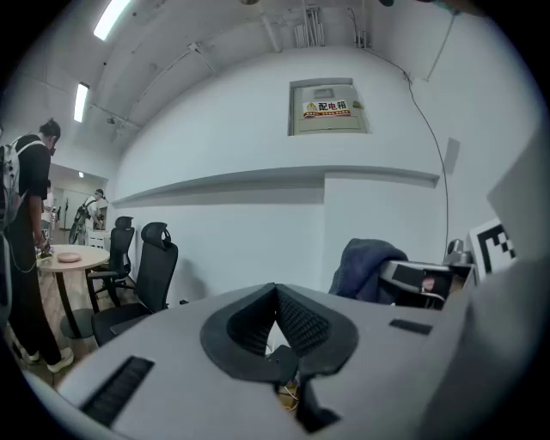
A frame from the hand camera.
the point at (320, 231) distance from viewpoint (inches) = 28.3
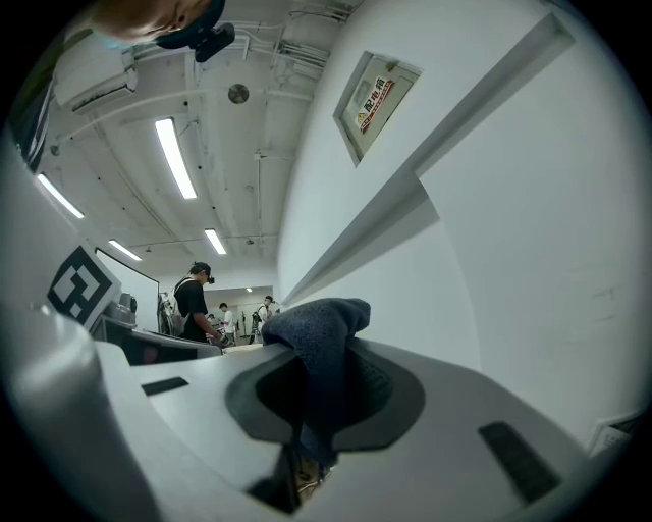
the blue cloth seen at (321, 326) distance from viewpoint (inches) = 3.5
